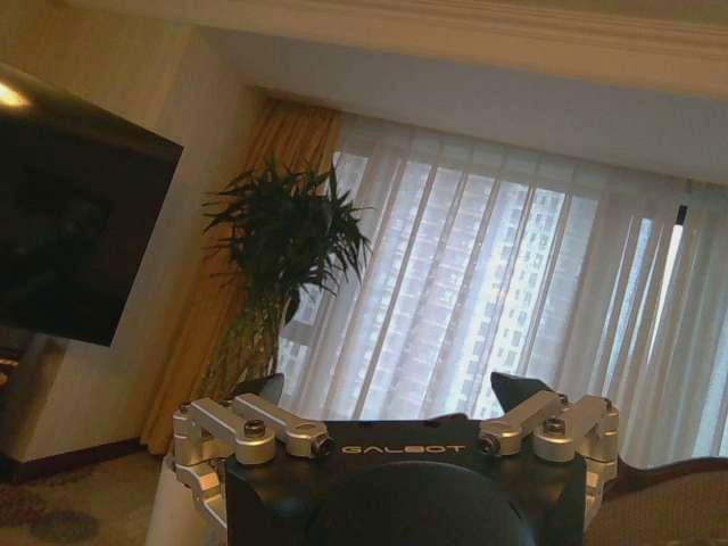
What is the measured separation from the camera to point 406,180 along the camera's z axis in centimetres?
269.9

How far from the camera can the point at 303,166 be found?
262.1cm

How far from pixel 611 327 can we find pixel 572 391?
1.462ft

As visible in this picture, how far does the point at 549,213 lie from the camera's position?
248.2 cm

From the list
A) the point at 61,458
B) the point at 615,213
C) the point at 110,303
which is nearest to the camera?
the point at 110,303

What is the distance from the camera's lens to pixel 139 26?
2211mm

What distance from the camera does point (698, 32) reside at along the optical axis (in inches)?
60.62

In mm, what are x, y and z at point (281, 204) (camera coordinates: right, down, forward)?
(-350, -318, 1880)

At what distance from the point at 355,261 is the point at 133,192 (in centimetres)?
102.3

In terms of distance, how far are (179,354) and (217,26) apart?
1757mm

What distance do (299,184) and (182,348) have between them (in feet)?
4.163

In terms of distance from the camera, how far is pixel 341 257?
2.215 meters

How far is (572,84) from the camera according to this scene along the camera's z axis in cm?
171.4

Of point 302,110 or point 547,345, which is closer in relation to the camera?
point 547,345

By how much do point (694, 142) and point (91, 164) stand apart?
8.054 ft

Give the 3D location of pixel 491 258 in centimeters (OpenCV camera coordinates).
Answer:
(71.0, -11.9, 250.6)

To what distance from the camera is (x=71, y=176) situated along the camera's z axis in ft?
5.664

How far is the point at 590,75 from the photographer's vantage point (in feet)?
5.422

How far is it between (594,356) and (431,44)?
1.713 metres

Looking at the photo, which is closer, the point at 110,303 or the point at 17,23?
the point at 110,303

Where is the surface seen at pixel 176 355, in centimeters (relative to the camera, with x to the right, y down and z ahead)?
(-110.3, 44.3, 262.2)

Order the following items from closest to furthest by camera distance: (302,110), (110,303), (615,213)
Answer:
(110,303), (615,213), (302,110)
